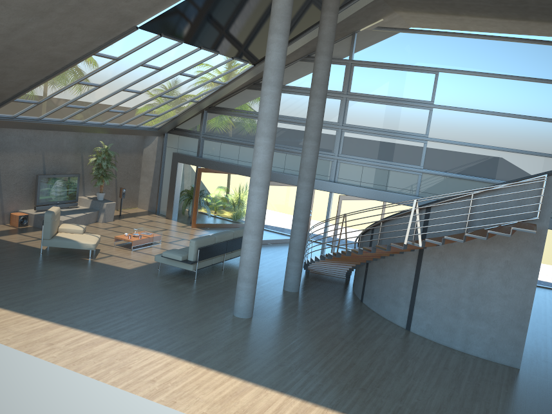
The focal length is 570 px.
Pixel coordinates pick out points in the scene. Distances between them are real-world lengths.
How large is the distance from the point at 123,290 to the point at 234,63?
6834 mm

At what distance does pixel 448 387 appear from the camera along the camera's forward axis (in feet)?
29.5

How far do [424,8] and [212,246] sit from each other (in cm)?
808

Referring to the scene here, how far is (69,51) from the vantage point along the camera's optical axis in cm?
1161

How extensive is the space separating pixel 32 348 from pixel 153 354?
1744mm

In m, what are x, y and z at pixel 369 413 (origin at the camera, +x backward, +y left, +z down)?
(-7.85, -1.29, 2.84)

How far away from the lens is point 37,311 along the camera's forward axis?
10.0 m

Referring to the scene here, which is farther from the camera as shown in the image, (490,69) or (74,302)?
(490,69)

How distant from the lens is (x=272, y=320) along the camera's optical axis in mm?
11003

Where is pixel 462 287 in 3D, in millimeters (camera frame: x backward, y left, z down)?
(-10541, -3484, 1502)

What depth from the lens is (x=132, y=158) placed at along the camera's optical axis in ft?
66.3

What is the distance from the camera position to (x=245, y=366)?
8840 mm

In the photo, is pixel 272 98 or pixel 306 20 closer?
pixel 272 98

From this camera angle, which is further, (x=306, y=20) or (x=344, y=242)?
(x=344, y=242)

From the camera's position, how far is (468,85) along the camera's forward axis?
49.1 ft

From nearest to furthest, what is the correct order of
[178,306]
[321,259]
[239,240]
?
[178,306]
[321,259]
[239,240]

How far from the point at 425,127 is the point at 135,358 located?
10.2m

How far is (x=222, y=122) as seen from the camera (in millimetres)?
18423

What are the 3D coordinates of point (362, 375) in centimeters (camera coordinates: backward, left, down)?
(-906, -139, 268)

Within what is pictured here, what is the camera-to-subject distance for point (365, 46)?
52.2 feet

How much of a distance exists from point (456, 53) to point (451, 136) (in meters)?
2.20

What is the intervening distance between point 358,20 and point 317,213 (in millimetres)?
11521

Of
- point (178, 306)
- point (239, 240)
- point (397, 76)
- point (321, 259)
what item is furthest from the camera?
point (397, 76)
